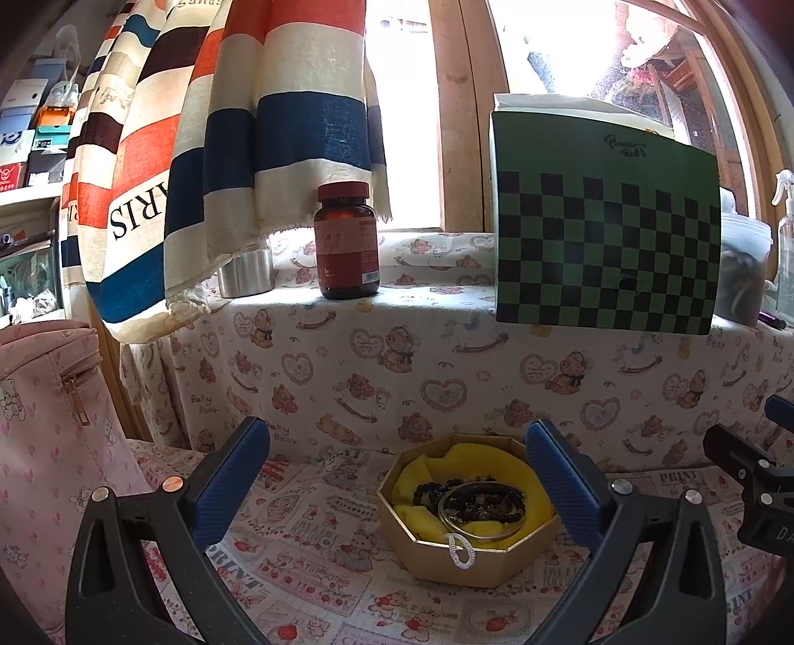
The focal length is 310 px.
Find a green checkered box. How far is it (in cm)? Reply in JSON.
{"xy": [606, 228], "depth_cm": 14.0}
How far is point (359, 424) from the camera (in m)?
0.267
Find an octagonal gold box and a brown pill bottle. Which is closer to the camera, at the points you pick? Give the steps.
Octagonal gold box: pixel (467, 556), depth ~ 12.0 cm
Brown pill bottle: pixel (348, 243), depth ~ 24.3 cm
Comparison: 12.0 < 24.3
Answer: octagonal gold box
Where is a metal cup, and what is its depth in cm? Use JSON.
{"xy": [247, 273], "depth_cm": 31.3}
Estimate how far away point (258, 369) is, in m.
0.283
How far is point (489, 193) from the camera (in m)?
0.323
